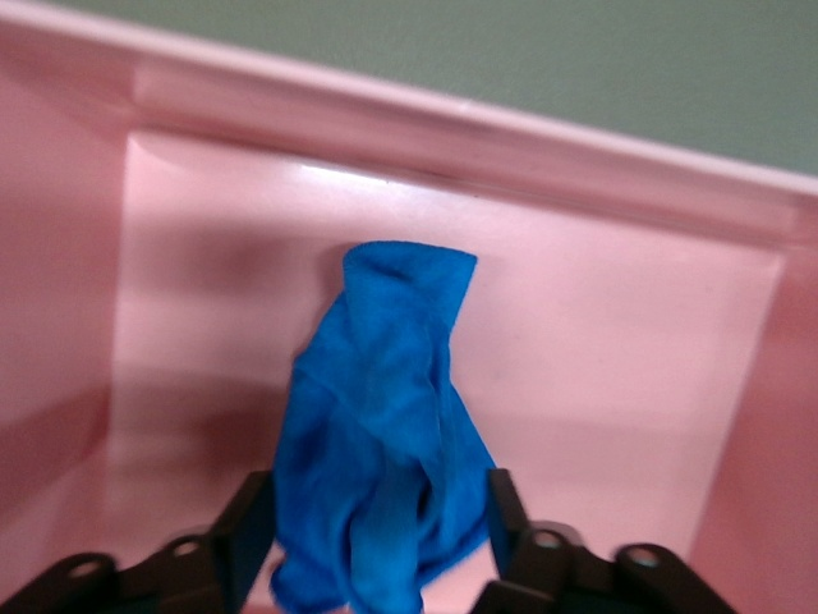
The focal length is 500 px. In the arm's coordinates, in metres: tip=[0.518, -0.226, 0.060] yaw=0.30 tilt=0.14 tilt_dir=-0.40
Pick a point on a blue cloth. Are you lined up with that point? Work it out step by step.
Blue cloth: pixel (381, 457)
Where the gripper would land: (376, 457)
Error right in the picture ≈ 0.003 m
Error up in the picture ≈ -0.001 m
Picture right, in the arm's axes = (cos(yaw), sin(yaw)) = (cos(0.30), sin(0.30)) = (0.955, 0.296)
Picture up, in the arm's axes = (-sin(yaw), cos(yaw)) = (-0.296, 0.955)
Move = error right × picture right + error up × picture up = 0.003 × (0.955, 0.296) + (-0.001) × (-0.296, 0.955) = (0.003, 0.000) m
Target = tip + move = (0.518, -0.226) + (0.003, 0.000) = (0.521, -0.226) m
Length of the move = √(0.003² + 0.000²) = 0.003 m
Lined up (within 0.02 m)? 0.003 < 0.02, so yes
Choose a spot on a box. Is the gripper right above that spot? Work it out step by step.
Box: pixel (192, 184)
Where the gripper would land: (376, 457)
Error right in the picture ≈ -0.069 m
Error up in the picture ≈ 0.102 m
Picture right, in the arm's axes = (cos(yaw), sin(yaw)) = (cos(0.30), sin(0.30)) = (0.955, 0.296)
Picture up, in the arm's axes = (-sin(yaw), cos(yaw)) = (-0.296, 0.955)
Move = error right × picture right + error up × picture up = -0.069 × (0.955, 0.296) + 0.102 × (-0.296, 0.955) = (-0.096, 0.077) m
Target = tip + move = (0.518, -0.226) + (-0.096, 0.077) = (0.422, -0.149) m
Length of the move = √((-0.096)² + 0.077²) = 0.123 m
Lined up (within 0.02 m)? 0.123 ≥ 0.02, so no
